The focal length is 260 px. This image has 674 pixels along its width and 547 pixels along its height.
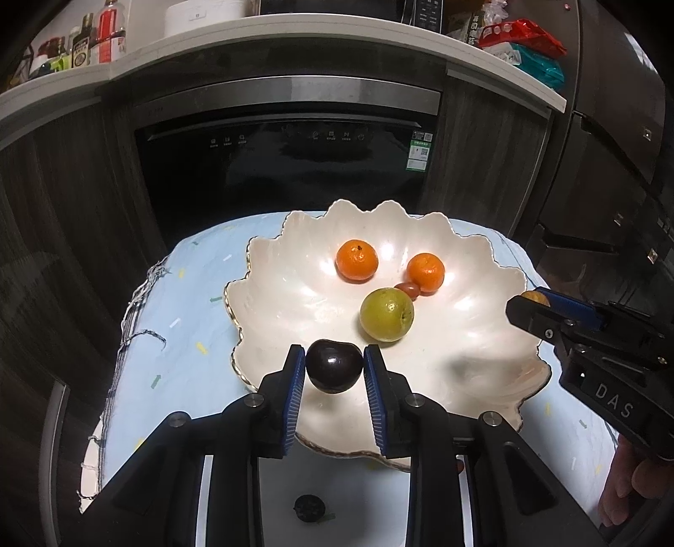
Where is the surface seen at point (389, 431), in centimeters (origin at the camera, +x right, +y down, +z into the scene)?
(1.6, 4.1, 6.5)

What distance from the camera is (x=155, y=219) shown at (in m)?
0.464

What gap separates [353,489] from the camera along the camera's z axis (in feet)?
0.473

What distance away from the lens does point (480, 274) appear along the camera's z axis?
0.261m

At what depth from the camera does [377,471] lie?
155mm

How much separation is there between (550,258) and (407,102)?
549mm

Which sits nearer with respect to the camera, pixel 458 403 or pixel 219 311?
pixel 458 403

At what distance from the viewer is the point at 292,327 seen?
232 millimetres

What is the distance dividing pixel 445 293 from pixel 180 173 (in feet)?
1.662

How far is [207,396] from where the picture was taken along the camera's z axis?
0.607 ft

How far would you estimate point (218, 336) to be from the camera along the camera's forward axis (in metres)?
0.229

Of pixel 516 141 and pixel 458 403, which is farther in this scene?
pixel 516 141

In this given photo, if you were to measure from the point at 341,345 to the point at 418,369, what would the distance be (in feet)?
0.404

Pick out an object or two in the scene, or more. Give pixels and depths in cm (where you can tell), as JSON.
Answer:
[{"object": "small red fruit", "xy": [407, 289]}, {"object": "green fruit", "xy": [386, 314], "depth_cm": 20.7}, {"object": "small dark fruit", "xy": [310, 508], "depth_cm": 12.4}, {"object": "dark plum", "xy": [334, 365], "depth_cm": 11.4}, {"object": "white scalloped bowl", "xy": [270, 303], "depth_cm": 22.6}, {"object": "black built-in oven", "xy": [287, 160], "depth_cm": 43.2}]

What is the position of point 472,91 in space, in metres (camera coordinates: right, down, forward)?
(0.269, -0.381, 0.335)

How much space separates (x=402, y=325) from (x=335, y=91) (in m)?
0.390

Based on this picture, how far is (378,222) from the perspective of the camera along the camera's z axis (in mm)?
303

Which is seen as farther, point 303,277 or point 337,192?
point 337,192
